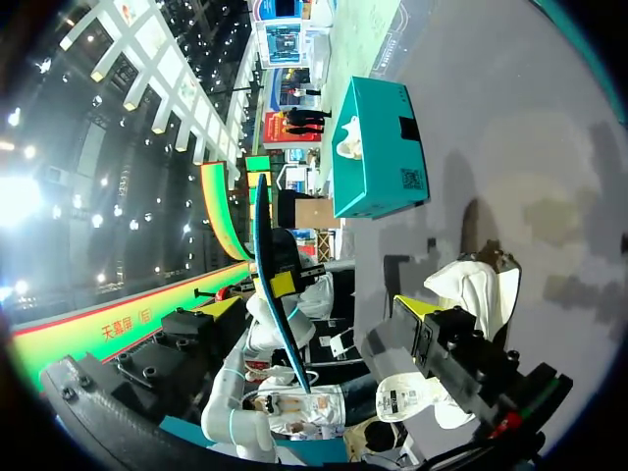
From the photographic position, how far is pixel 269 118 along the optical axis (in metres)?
6.96

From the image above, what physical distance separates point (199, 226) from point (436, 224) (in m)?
7.71

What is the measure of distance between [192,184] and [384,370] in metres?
7.43

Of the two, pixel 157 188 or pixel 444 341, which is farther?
pixel 157 188

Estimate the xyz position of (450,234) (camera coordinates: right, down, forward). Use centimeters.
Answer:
(23.2, 1.5, 31.1)

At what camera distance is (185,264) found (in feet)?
19.60

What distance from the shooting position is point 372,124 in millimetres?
376

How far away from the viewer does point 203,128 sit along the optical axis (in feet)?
19.70

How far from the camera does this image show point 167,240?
515.0 cm

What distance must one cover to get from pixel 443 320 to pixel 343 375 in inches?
94.91

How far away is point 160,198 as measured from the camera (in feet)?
15.81

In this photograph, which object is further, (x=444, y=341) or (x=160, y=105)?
(x=160, y=105)

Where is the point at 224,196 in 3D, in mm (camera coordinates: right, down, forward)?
(-3259, -999, 6643)

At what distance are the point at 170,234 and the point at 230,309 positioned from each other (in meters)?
6.92

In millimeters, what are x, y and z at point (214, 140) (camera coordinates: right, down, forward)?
(-3975, -3242, 6778)

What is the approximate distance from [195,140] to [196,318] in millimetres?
7924

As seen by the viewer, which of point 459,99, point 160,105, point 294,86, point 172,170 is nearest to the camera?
point 459,99

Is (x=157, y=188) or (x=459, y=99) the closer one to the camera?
(x=459, y=99)

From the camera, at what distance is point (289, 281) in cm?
24.3

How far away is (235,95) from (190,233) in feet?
18.92

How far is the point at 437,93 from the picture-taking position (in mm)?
292

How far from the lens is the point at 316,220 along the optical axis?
515.0 cm

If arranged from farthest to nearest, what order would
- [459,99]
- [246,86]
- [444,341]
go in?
[246,86]
[459,99]
[444,341]
